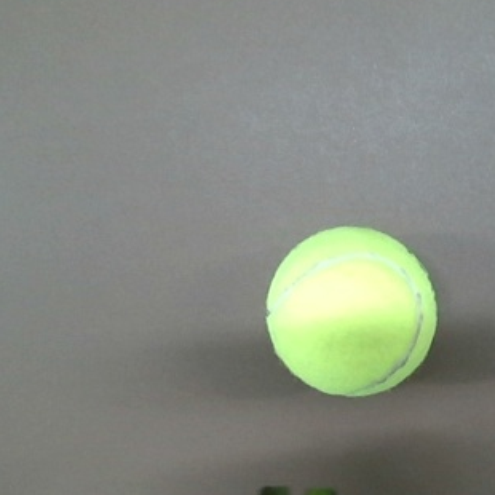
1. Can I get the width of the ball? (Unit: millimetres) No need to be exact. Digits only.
64
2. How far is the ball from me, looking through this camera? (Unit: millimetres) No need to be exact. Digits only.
222
